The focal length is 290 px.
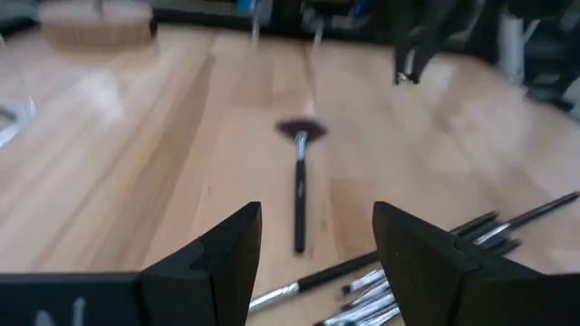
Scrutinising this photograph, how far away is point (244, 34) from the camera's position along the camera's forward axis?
494 mm

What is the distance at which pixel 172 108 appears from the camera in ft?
0.93

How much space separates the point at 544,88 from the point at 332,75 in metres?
0.48

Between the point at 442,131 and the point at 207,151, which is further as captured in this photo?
the point at 442,131

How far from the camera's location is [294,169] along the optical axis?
0.756 ft

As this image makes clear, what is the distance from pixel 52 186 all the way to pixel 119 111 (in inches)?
3.96

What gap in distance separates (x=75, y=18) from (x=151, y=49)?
93 mm

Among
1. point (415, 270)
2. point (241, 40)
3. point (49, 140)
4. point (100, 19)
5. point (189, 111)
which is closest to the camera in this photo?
point (415, 270)

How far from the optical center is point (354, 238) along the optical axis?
0.18 m

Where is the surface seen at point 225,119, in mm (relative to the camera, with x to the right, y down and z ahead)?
(-64, -44, 278)

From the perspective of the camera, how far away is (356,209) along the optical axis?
0.20 meters

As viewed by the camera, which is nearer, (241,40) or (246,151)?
(246,151)

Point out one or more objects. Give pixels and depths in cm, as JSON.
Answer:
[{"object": "fan brush", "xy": [299, 185], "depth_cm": 21.4}]

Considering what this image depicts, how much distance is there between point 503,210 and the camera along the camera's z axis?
0.22 metres

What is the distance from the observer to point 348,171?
23.6 centimetres

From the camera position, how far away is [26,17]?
0.40 meters

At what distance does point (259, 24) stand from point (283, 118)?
28.0 centimetres

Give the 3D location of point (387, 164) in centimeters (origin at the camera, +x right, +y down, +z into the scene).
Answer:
(8.1, -0.1, 25.0)
